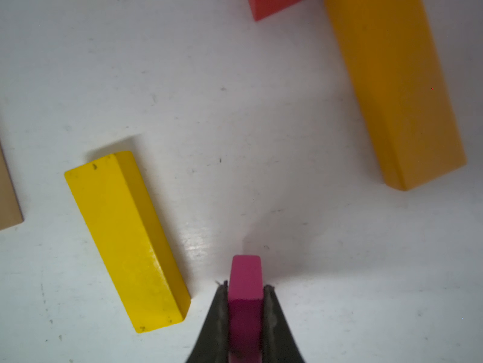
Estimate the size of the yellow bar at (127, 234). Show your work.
Real size ≈ 8.9 cm
Opposite edges: (96, 160), (165, 326)
Apparent size = √((165 - 96)² + (326 - 160)²) = 180 px
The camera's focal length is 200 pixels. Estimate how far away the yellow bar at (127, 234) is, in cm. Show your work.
Distance from the camera = focal length · real size / apparent size = 200 · 8.9 / 180 = 9.9 cm
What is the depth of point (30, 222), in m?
0.120
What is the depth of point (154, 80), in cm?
10.1
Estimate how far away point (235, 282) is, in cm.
8.8
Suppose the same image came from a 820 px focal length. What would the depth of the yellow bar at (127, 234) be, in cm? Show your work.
Distance from the camera = focal length · real size / apparent size = 820 · 8.9 / 180 = 40.5 cm
